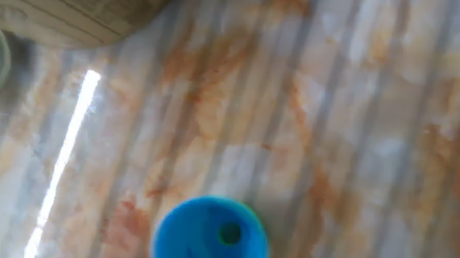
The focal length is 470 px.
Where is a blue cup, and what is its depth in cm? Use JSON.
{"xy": [210, 231], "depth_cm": 40.4}
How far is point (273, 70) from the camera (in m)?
0.42
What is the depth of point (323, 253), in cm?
40.9
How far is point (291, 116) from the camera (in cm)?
41.5
